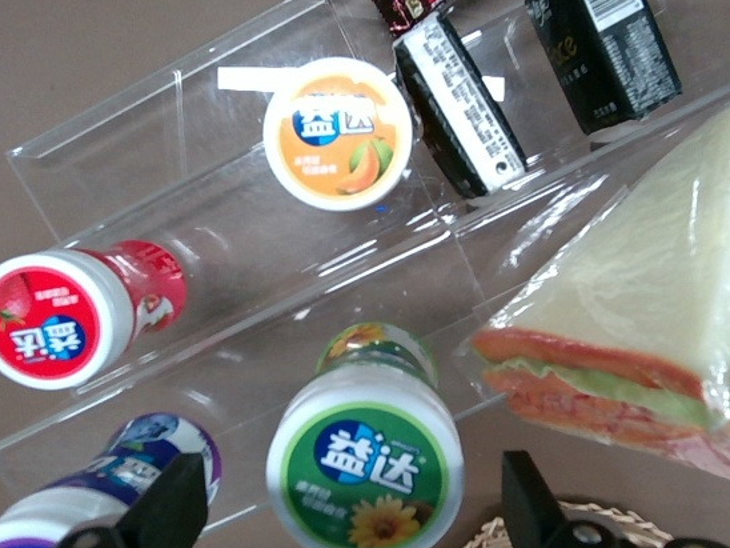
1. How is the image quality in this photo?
Slightly soft and grainy, with bright reflections
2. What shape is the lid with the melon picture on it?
Round
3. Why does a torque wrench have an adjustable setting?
It lets the user tighten a bolt to a chosen torque without over-tightening it.
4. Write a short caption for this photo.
A gripper reaches toward a clear plastic rack holding colorful lidded bottles and dark packages, with a wrapped sandwich nearby.
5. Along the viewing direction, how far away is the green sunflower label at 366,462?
5 inches
